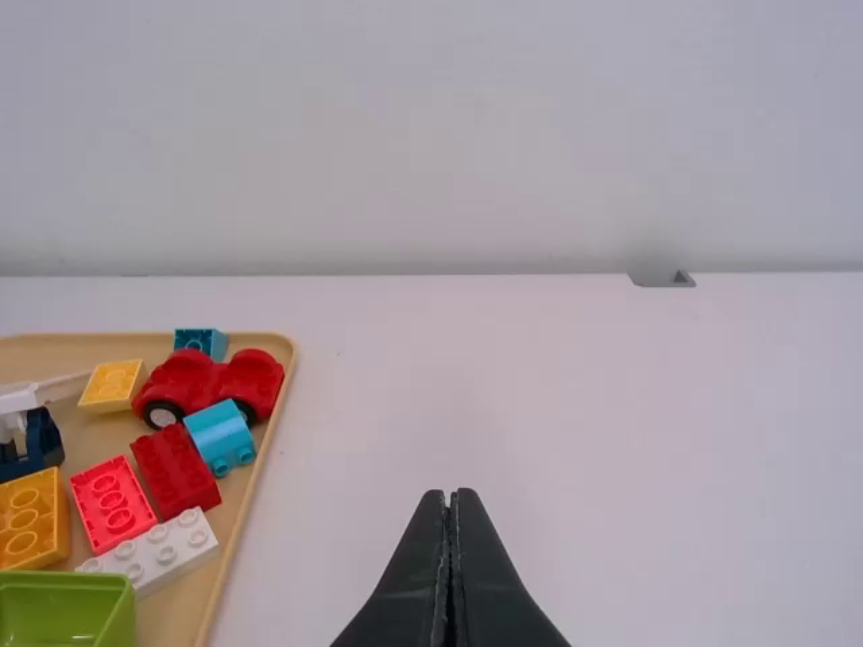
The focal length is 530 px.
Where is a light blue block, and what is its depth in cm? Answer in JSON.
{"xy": [220, 432], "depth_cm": 32.6}
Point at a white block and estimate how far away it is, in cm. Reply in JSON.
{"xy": [175, 546], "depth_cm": 27.9}
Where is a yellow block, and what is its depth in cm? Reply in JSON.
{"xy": [115, 383], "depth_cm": 37.3}
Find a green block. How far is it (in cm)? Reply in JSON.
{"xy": [58, 609], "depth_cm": 22.7}
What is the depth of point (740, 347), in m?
0.453
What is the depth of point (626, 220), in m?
0.573
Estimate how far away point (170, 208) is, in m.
0.551
